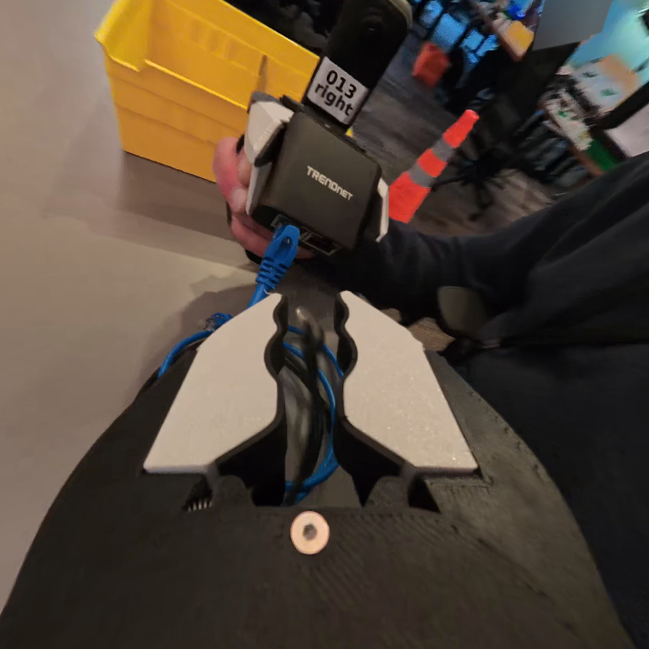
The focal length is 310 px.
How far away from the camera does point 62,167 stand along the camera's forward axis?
278 mm

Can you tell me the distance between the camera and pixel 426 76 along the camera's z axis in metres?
3.617

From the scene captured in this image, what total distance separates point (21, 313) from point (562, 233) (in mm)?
498

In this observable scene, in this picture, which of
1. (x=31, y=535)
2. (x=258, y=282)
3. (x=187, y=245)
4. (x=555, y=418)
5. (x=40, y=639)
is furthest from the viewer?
(x=187, y=245)

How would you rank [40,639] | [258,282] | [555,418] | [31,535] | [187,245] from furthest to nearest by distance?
[187,245], [555,418], [31,535], [258,282], [40,639]

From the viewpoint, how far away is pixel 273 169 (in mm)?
136

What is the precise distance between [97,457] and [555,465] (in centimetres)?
26.7

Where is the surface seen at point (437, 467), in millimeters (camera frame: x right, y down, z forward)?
(23, 29, 64)

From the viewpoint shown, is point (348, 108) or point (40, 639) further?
point (348, 108)

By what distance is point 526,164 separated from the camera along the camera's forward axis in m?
2.356

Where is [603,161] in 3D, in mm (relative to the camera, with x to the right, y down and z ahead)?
(1660, -980, 1897)

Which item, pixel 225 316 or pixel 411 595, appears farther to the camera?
pixel 225 316

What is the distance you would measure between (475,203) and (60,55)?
2889 mm

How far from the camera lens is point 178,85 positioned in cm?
26.2

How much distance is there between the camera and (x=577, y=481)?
206mm

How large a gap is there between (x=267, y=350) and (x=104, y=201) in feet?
0.985

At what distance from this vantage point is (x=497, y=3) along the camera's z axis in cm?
321.8

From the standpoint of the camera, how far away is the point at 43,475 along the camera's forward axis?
18.2 centimetres

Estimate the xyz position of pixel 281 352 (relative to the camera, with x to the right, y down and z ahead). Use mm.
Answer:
(-15, 10, 102)

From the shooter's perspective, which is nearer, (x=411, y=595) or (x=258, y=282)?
(x=411, y=595)

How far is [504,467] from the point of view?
0.064 metres

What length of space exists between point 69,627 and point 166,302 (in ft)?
0.855

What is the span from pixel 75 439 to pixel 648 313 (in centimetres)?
40.9
